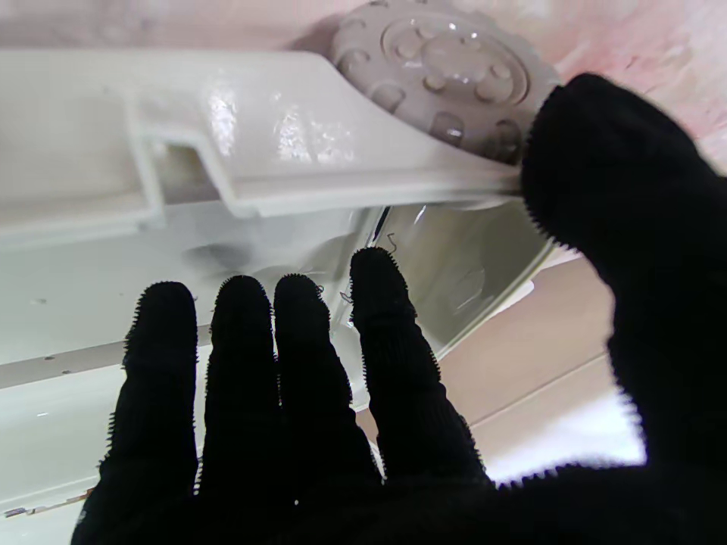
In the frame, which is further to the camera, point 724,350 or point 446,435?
point 446,435

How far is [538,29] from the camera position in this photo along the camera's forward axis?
14.1cm

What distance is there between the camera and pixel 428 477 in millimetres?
86

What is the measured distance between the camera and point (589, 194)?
75 mm

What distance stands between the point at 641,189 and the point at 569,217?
1.1 centimetres

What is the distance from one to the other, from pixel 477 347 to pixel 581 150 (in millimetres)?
269

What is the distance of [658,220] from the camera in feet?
0.22

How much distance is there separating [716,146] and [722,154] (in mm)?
22

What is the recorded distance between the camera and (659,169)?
0.07 metres

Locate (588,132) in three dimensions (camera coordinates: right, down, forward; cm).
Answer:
(3.9, -2.5, 7.7)

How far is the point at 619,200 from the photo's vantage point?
7.1cm

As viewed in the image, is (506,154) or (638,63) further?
(638,63)

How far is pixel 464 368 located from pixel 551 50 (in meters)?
0.23

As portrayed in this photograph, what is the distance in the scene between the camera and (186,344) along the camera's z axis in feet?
0.31

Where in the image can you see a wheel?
(441, 72)

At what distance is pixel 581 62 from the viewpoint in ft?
0.53

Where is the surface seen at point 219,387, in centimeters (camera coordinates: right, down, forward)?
(-3.1, 2.5, 8.7)
